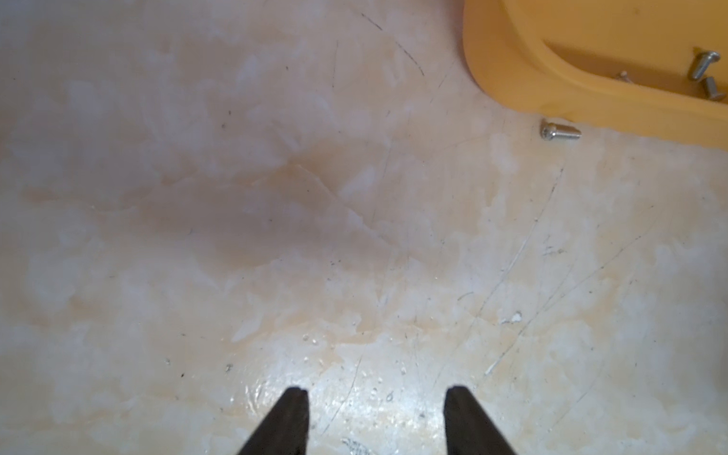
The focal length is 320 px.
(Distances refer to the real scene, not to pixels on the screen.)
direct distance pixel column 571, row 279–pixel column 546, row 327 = 3.2 centimetres
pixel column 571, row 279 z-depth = 19.7 centimetres
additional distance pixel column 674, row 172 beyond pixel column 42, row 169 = 3.7 centimetres
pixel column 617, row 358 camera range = 20.2 centimetres
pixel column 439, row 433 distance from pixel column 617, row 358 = 12.3 centimetres
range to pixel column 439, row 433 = 19.0 centimetres
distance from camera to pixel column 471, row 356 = 19.2 centimetres
